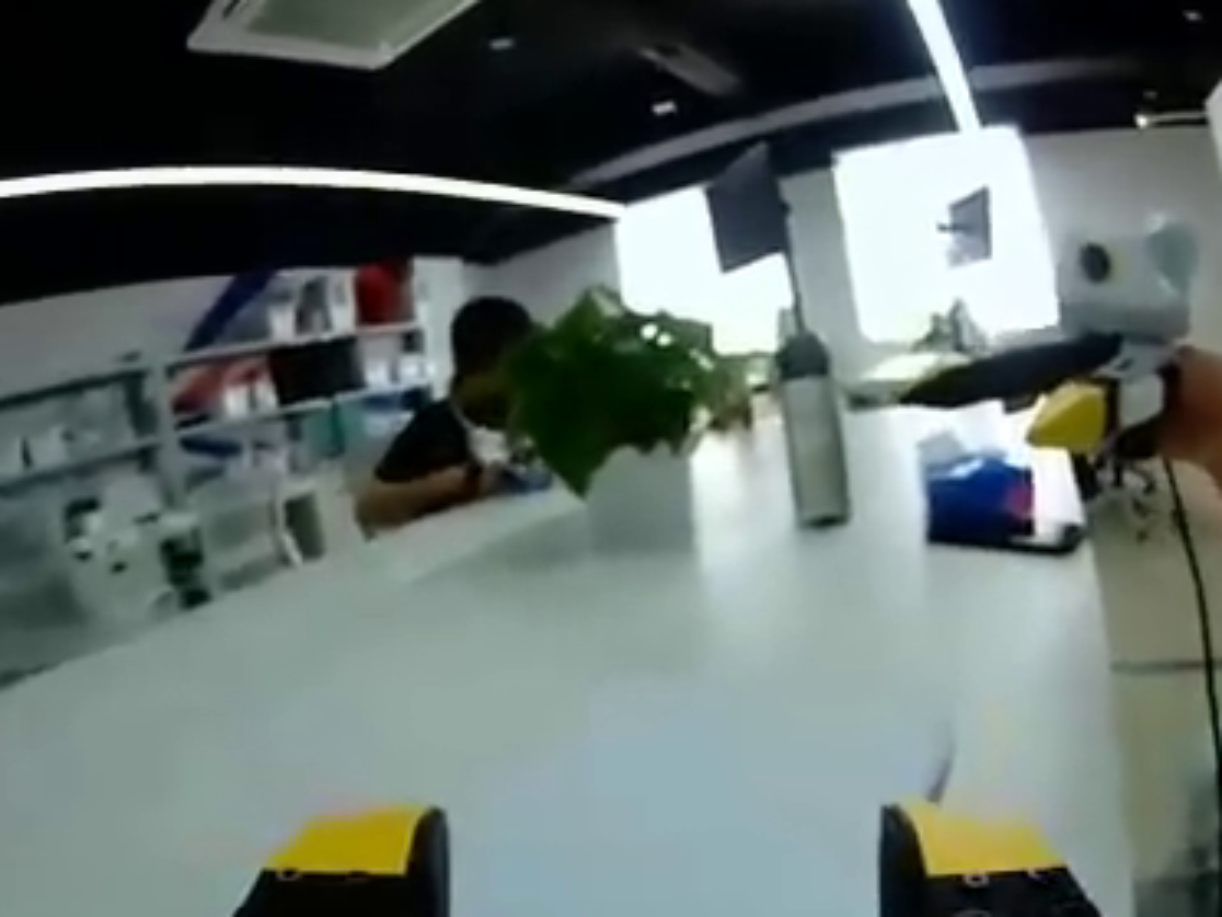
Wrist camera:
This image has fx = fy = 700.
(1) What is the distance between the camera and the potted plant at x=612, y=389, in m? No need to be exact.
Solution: Roughly 0.83 metres from the viewpoint.
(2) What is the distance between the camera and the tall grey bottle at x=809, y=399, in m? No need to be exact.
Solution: Roughly 0.82 metres from the viewpoint.
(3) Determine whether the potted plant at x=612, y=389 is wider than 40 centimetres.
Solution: no
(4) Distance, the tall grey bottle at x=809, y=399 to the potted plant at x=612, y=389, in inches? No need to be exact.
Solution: It's about 9 inches.
